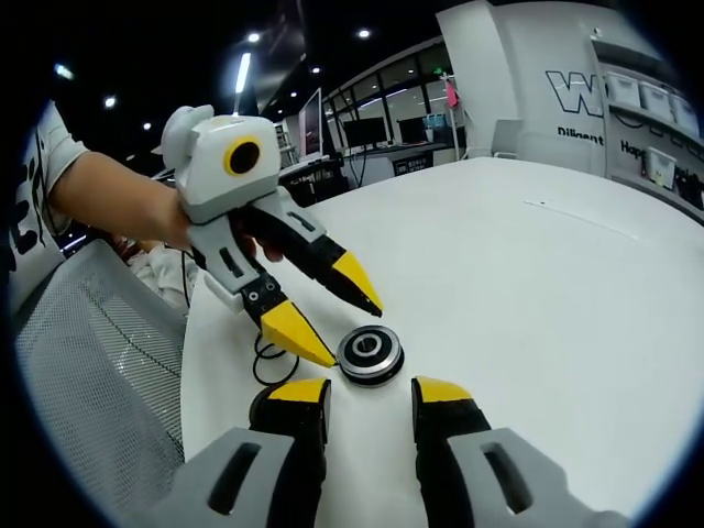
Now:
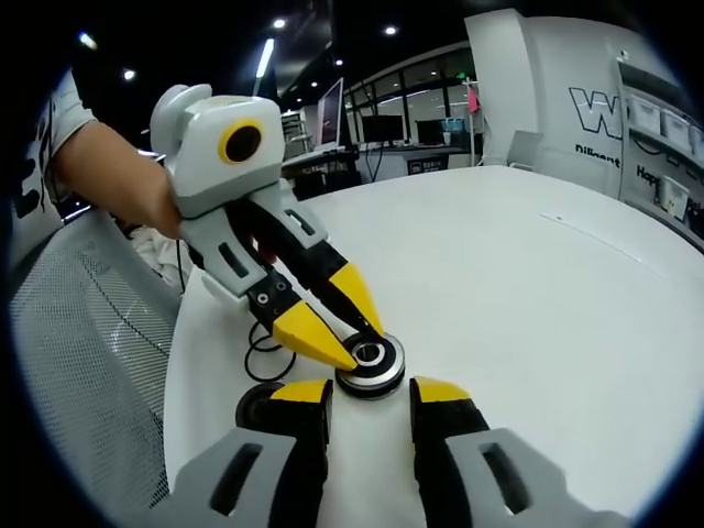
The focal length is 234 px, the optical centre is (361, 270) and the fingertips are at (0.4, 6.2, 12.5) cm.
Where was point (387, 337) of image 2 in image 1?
[383, 329]
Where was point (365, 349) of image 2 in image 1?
[364, 341]
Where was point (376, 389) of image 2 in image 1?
[375, 377]
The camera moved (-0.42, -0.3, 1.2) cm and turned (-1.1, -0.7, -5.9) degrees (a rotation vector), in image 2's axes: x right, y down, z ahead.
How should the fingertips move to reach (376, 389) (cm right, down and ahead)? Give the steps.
In image 1: (375, 377)
Lens distortion: too large to triangulate
Estimated depth ≈ 11.7 cm
Right of the camera ≈ 0.8 cm
Down from the camera ≈ 6.6 cm
Offset = (right, down, depth) - fingertips = (0.8, 6.6, 11.7) - (0.4, 6.2, 12.5) = (0.4, 0.4, -0.8) cm
Would closing now pinch that exact spot? yes
